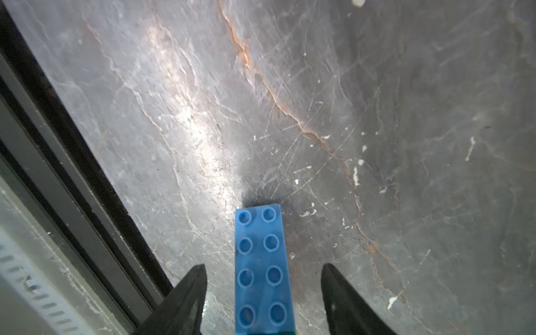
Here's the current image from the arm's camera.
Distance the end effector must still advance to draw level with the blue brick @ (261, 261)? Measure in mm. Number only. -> 12
